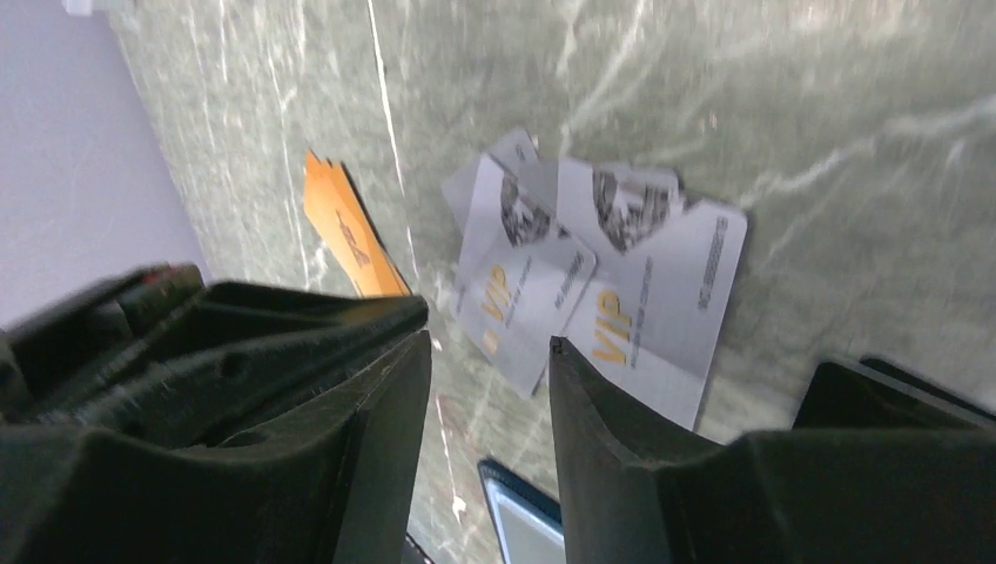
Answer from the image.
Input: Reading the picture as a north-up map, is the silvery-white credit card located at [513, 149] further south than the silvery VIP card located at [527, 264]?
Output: no
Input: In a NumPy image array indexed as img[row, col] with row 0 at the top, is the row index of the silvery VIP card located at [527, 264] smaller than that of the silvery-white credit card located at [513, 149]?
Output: no
